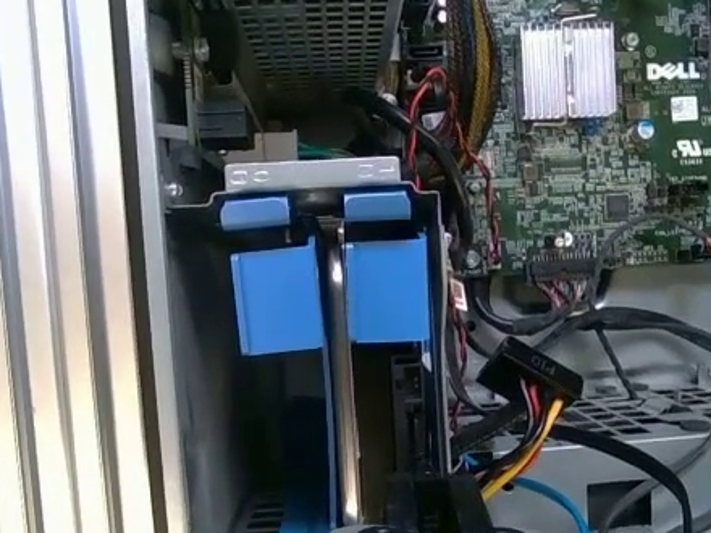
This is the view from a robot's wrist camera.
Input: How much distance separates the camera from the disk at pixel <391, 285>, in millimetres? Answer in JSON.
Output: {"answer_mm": 165}
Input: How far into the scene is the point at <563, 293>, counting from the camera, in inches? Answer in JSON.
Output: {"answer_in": 11.8}
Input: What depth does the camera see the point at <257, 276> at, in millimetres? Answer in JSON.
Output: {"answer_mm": 163}
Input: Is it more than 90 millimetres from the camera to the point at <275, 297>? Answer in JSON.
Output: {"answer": true}
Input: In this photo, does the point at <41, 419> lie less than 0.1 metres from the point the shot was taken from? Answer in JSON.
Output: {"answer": false}
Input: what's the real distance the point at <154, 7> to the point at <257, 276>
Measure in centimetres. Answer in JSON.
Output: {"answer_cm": 7.0}
